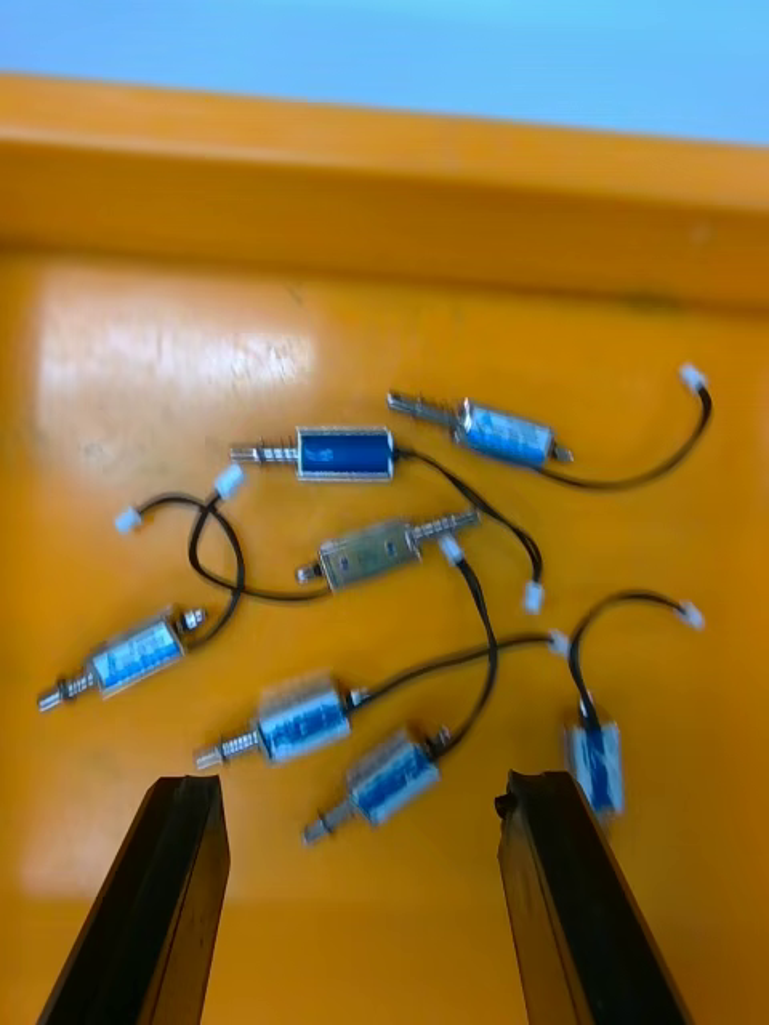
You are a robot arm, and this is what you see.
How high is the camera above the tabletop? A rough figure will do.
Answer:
About 21 cm.
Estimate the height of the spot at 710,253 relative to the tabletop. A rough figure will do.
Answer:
About 4 cm.
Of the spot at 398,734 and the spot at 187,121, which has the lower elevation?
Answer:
The spot at 398,734.
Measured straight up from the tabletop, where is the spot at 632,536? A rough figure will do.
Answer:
About 0 cm.
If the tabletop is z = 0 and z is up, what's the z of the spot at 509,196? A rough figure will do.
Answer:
About 6 cm.
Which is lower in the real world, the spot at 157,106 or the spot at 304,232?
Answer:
The spot at 304,232.
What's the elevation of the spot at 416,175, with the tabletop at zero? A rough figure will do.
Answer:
About 6 cm.
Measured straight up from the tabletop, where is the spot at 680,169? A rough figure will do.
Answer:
About 6 cm.
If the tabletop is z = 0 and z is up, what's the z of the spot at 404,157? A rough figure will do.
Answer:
About 7 cm.
